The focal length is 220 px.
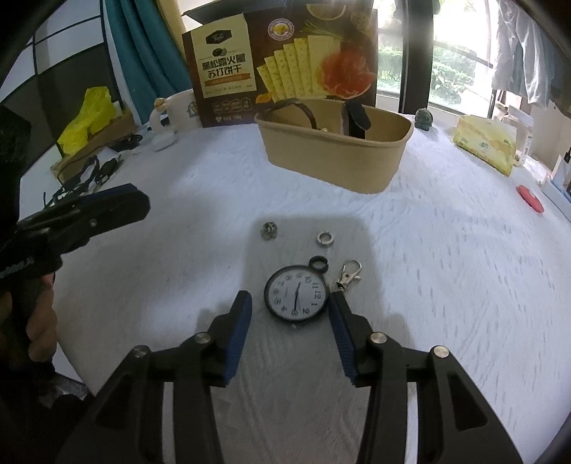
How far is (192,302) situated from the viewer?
13.6cm

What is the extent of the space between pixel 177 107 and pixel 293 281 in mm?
418

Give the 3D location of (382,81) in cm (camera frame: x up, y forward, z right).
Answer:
(143.1, 147.5, 85.7)

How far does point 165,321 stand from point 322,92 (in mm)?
355

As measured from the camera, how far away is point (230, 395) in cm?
9.5

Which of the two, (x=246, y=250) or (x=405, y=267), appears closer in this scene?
(x=405, y=267)

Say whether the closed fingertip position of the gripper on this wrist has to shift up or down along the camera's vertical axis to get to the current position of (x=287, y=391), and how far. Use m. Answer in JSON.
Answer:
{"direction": "down", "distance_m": 0.044}

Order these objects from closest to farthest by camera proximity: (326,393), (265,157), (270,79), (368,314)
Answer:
(326,393) → (368,314) → (265,157) → (270,79)

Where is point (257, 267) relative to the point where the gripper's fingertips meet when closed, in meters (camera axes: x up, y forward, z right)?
(0.017, 0.021, -0.023)

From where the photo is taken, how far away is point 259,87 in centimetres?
29.7

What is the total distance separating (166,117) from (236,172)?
0.343 m

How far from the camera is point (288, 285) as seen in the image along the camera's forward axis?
135mm

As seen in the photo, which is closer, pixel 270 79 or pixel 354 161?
pixel 354 161

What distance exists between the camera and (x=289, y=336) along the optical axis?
4.60 inches

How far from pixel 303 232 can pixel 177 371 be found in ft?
0.433

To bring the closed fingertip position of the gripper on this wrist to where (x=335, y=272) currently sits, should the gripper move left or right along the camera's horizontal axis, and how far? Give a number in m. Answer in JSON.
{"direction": "right", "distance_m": 0.030}

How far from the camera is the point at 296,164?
8.55 inches

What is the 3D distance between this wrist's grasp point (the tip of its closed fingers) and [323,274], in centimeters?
2.8

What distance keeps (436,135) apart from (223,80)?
1.269 feet

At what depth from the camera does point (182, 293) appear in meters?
0.141

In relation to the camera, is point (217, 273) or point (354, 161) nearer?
point (217, 273)

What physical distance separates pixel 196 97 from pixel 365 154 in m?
0.352

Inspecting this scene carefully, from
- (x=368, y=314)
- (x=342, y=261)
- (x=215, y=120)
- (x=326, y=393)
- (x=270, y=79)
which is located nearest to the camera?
(x=326, y=393)

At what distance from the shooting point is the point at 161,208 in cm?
21.0

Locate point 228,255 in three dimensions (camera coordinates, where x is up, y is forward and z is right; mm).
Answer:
(-12, 160, -45)

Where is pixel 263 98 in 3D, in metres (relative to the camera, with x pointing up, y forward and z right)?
(0.236, 0.311, -0.041)

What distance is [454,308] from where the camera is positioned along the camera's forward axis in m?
0.110
